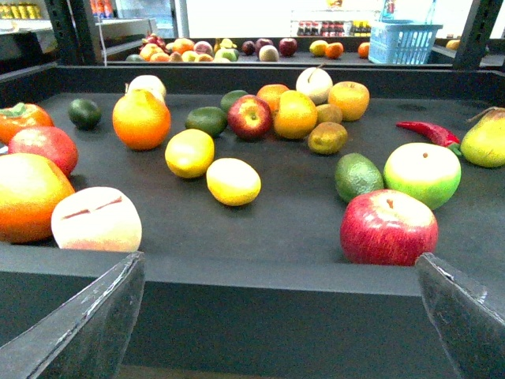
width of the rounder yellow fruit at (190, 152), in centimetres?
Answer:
7.1cm
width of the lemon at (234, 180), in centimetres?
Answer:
7.0cm
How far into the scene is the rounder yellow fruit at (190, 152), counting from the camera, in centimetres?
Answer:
44.4cm
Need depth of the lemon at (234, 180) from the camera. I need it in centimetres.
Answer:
38.7cm
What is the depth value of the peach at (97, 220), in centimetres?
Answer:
27.3cm
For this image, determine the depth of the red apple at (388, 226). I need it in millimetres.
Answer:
254mm
